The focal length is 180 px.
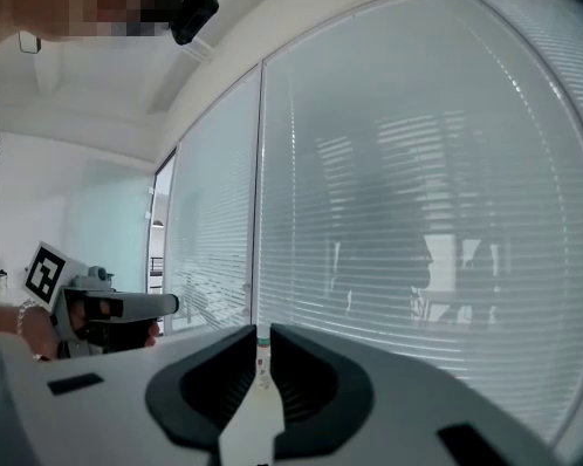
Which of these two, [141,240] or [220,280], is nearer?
[220,280]

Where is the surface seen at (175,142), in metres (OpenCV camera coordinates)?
(-1.217, -0.984, 1.542)

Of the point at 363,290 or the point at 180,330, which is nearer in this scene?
the point at 363,290

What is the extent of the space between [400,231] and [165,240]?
5.210ft

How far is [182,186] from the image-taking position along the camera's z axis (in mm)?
1217

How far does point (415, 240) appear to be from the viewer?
0.390m

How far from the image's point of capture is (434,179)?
371 millimetres

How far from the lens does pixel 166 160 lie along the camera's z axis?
1774 mm

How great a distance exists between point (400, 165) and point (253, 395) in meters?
0.768

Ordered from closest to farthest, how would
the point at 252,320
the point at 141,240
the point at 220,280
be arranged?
1. the point at 252,320
2. the point at 220,280
3. the point at 141,240

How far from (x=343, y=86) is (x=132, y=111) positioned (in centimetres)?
296.0

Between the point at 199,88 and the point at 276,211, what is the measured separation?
1.813 meters

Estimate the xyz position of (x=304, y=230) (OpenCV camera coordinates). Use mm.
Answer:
(44, -10, 575)

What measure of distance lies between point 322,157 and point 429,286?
48.1cm

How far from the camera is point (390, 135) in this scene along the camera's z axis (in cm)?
44.0

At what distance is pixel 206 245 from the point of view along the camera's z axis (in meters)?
0.886

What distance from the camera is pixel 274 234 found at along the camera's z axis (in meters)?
0.646

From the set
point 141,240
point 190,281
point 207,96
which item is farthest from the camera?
point 141,240

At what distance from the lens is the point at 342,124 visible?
529mm

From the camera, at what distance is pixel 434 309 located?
34.1cm

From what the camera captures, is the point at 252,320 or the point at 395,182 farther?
the point at 252,320

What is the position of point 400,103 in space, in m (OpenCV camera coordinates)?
(0.329, -0.382, 0.420)

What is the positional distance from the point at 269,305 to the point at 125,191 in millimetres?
2533
